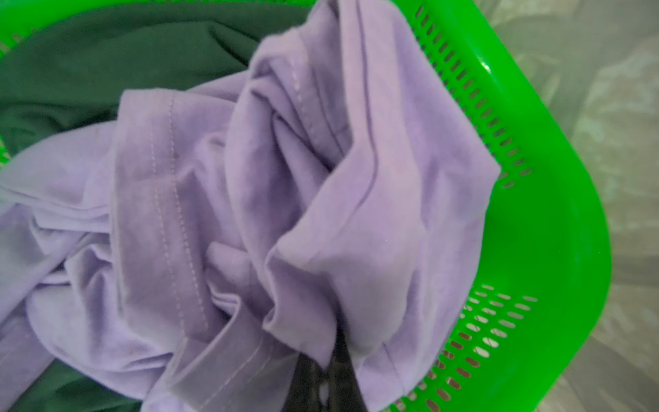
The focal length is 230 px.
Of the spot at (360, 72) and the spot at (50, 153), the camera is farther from the spot at (50, 153).
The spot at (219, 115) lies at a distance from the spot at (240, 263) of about 0.062m.
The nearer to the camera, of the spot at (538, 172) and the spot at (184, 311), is the spot at (184, 311).
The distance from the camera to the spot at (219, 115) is 0.104m.
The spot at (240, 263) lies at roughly 0.095m from the camera.
